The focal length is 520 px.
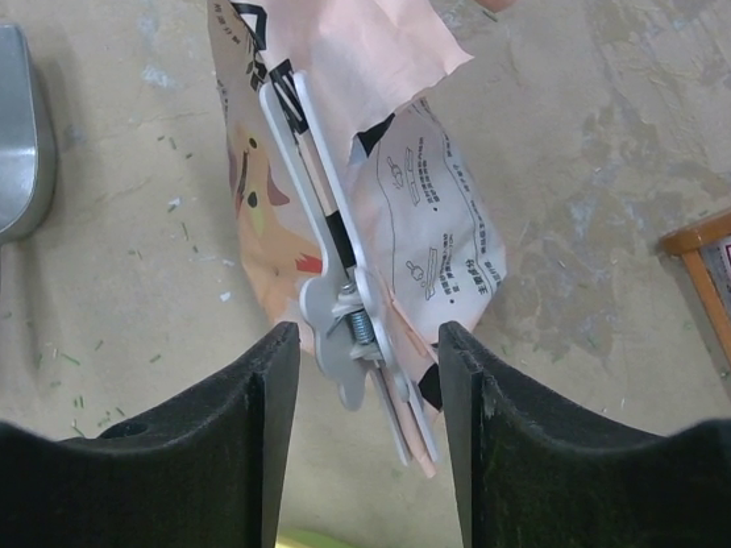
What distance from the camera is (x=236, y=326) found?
33.6 centimetres

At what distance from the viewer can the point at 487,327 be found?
12.94 inches

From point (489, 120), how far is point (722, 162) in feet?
0.503

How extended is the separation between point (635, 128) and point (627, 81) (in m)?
0.032

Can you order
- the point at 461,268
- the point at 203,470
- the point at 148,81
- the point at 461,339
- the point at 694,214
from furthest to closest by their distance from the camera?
the point at 148,81 → the point at 694,214 → the point at 461,268 → the point at 461,339 → the point at 203,470

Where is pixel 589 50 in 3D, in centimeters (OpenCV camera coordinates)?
(14.8, -14.7, 33.7)

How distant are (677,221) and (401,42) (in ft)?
0.801

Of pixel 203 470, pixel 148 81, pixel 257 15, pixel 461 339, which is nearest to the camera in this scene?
pixel 203 470

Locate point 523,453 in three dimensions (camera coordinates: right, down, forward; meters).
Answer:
(0.021, 0.023, 0.066)

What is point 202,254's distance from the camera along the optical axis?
0.340 meters

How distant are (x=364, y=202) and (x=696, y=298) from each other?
256mm

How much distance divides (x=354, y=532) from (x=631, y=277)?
0.239m

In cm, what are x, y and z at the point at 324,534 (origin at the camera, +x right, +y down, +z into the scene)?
(-2.6, 16.4, 32.4)

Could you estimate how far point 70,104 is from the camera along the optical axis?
0.351 meters

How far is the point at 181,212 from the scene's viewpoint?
343mm

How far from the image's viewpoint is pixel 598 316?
0.326 meters

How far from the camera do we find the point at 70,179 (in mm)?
348

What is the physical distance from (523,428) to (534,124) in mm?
302

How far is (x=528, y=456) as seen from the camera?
0.209 ft

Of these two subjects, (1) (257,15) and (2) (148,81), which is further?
(2) (148,81)

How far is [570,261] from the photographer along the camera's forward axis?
0.329 meters

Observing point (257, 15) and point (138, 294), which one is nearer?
point (257, 15)

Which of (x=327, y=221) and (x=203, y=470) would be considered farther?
(x=327, y=221)
